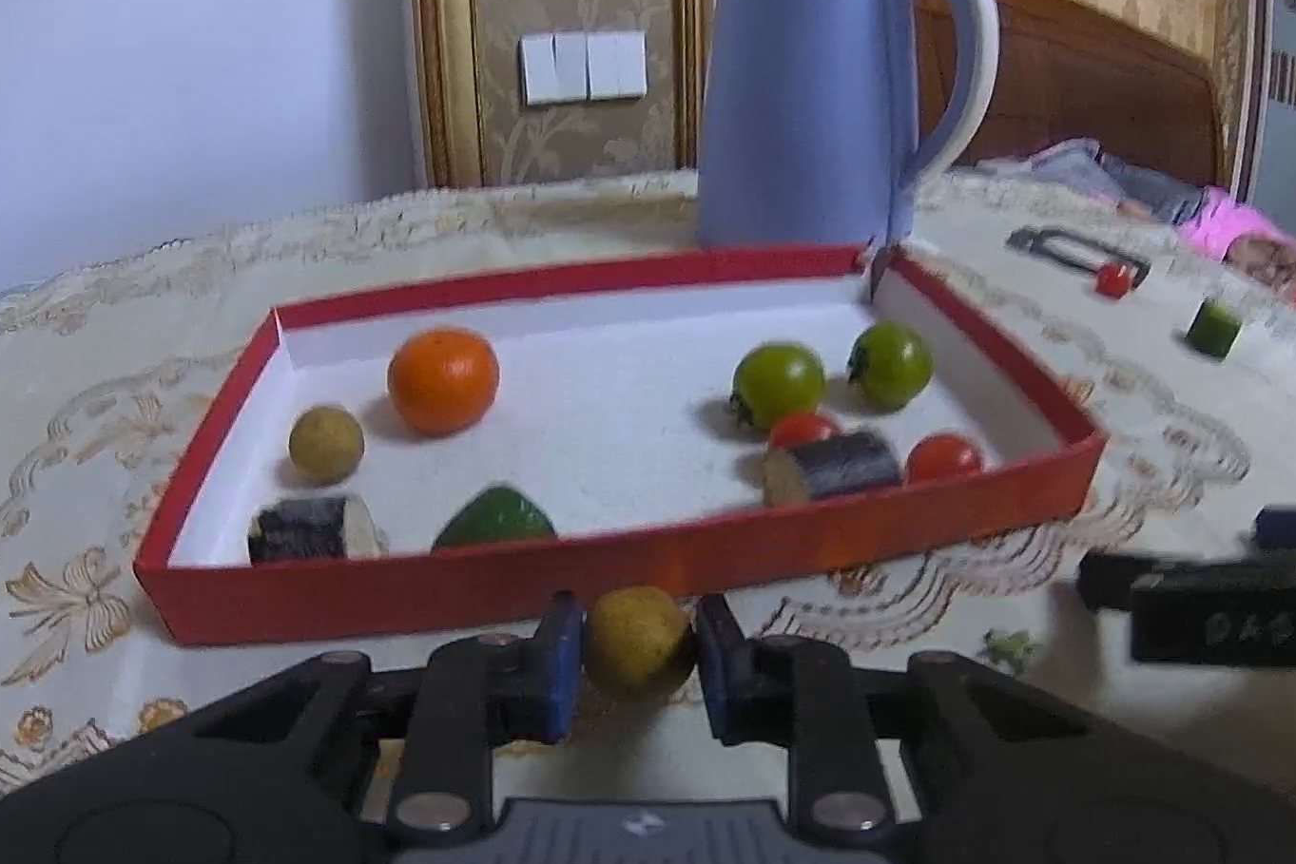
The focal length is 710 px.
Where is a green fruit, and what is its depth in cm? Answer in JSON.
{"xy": [782, 378], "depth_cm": 25.0}
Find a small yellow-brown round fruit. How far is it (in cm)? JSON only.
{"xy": [327, 442], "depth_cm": 23.0}
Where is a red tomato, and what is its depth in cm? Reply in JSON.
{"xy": [945, 455], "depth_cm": 21.6}
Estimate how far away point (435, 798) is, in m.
0.062
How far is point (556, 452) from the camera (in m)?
0.256
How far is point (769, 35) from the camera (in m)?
0.361
